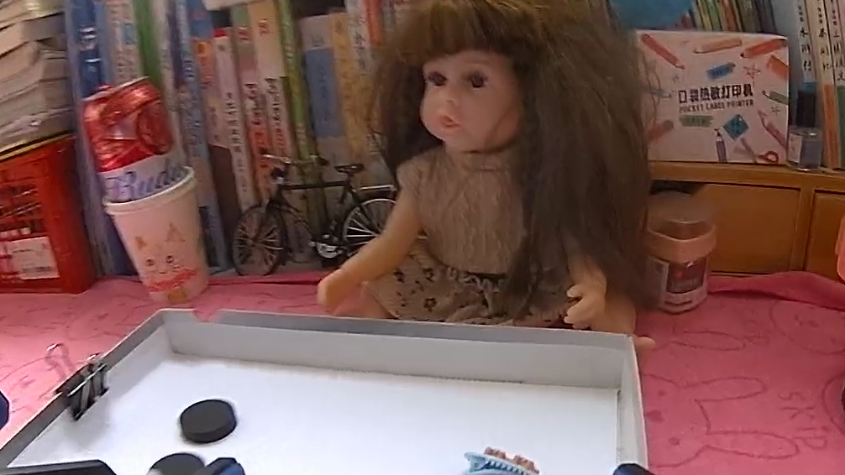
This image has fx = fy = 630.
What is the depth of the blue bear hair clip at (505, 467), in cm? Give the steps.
Physical size ≈ 3.1 cm
Opposite edges: (469, 465), (537, 469)
Size in the image = √((537 − 469)² + (469 − 465)²) = 68 px
Depth = focal length × physical size / size in the image = 630 × 3.1 / 68 = 28.7 cm
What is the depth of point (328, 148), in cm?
51.2
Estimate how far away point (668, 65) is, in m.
0.398
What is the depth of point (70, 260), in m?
0.525
